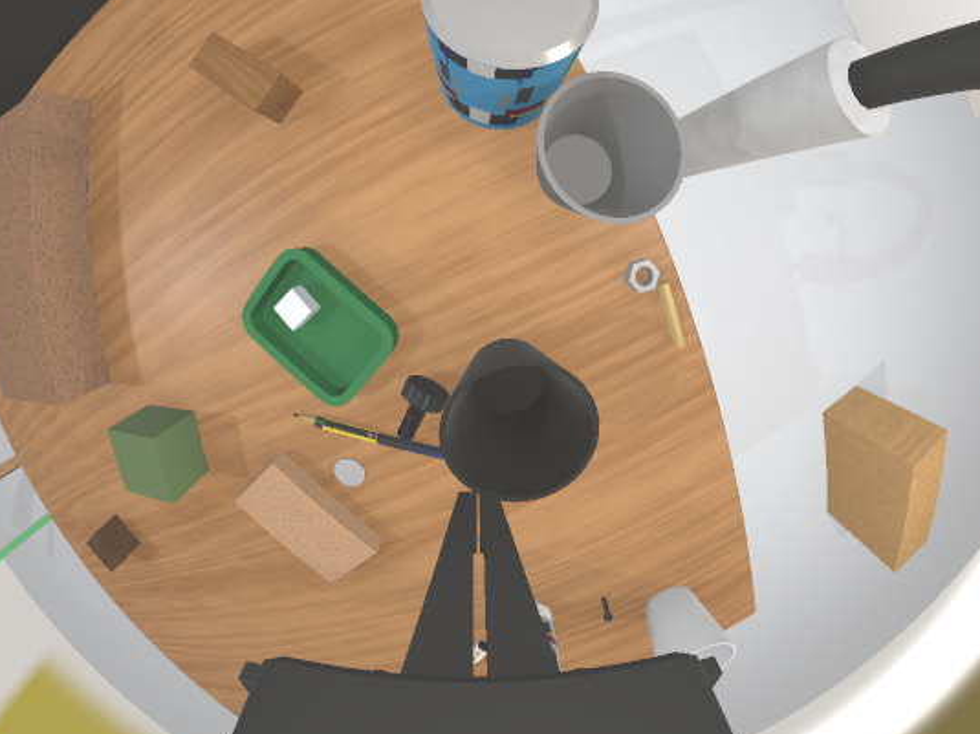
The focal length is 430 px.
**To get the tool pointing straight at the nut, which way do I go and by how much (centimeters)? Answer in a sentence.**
Before approaching the nut, the arm must first move 11.1 centimeters to the right and 6.1 centimeters up.

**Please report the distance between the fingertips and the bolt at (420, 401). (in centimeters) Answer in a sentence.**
Measured at the fingertips, my distance to the bolt at (420, 401) is 11.1 centimeters.

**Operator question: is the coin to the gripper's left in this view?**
yes

